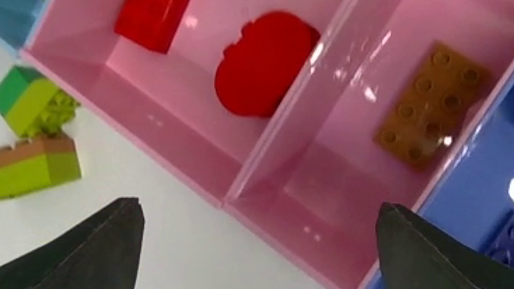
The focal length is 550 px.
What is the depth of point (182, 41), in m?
0.35
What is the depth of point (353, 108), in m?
0.31
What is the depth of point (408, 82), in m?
0.30
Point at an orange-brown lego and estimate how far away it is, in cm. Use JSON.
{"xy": [425, 121], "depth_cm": 28.9}
